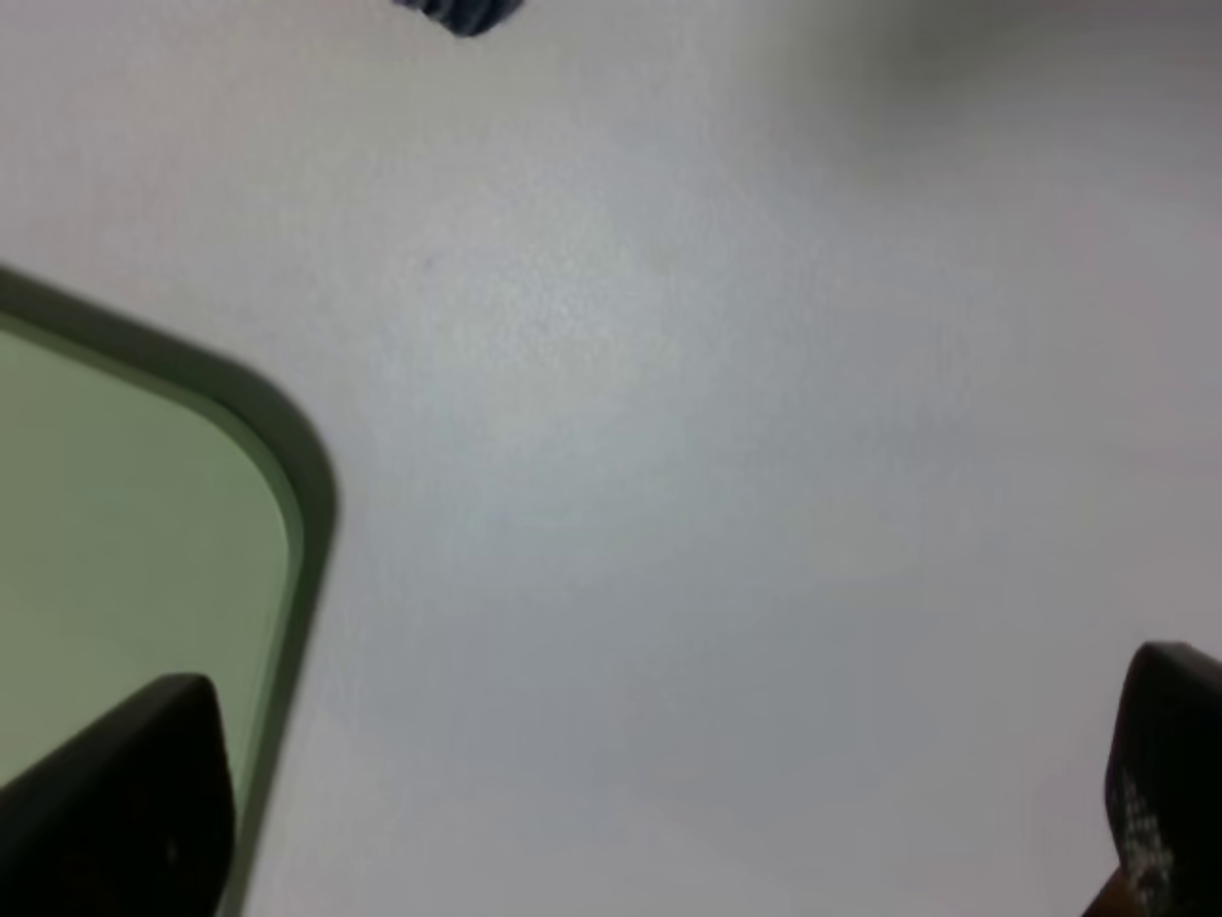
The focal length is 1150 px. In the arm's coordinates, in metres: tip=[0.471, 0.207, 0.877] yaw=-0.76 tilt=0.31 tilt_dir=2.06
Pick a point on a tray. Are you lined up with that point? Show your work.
Tray: at (115, 535)
Where the gripper would land: (822, 418)
Offset right in the picture ≈ -0.180 m
Offset up in the picture ≈ -0.043 m
Picture right, in the arm's axes = (cos(yaw), sin(yaw)) = (cos(-0.76), sin(-0.76)) = (0.725, -0.689)
Picture up, in the arm's axes = (-sin(yaw), cos(yaw)) = (0.689, 0.725)
Move = offset right × picture right + offset up × picture up = -0.180 × (0.725, -0.689) + (-0.043) × (0.689, 0.725) = (-0.160, 0.093) m
New position = tip + move = (0.471, 0.207) + (-0.160, 0.093) = (0.311, 0.300) m
Length of the move = √((-0.160)² + 0.093²) = 0.185 m
Lined up (within 0.02 m)? 0.185 ≥ 0.02, so no
